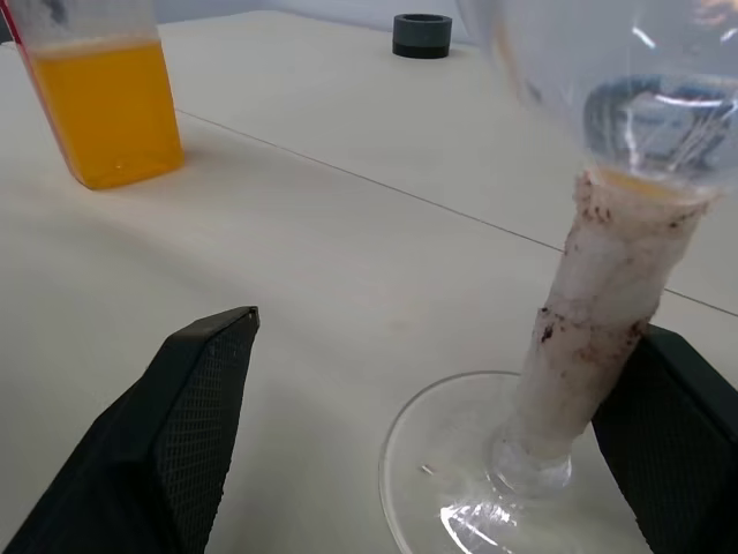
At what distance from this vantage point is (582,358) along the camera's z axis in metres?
0.07

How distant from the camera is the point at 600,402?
80 mm

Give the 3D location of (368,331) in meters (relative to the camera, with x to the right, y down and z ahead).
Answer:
(0.002, 0.018, 0.151)

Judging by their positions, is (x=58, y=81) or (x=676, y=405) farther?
(x=58, y=81)

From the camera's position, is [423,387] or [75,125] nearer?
[423,387]

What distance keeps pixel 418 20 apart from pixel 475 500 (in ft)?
1.80

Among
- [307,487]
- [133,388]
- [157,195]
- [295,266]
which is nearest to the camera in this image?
[133,388]

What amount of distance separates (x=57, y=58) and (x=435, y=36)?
1.301ft

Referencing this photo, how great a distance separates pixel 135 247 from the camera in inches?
7.48

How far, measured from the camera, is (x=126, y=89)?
0.21 meters

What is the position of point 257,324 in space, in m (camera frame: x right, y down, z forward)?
(-0.023, 0.010, 0.101)

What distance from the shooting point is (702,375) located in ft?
0.22

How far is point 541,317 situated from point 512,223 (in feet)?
0.48

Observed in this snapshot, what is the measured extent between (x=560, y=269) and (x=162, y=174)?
0.23 metres

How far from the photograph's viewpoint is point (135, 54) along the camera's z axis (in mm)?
212

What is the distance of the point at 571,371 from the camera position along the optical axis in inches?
2.97

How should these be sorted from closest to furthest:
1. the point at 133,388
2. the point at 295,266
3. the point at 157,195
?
the point at 133,388 < the point at 295,266 < the point at 157,195

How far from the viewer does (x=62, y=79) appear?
0.660 feet

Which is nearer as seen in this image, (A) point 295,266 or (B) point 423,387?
(B) point 423,387

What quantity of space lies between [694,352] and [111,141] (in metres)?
0.24

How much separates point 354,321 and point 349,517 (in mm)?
66

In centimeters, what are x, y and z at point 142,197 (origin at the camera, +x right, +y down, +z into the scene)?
(-11.1, -4.0, 22.8)

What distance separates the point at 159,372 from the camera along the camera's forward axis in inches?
2.62
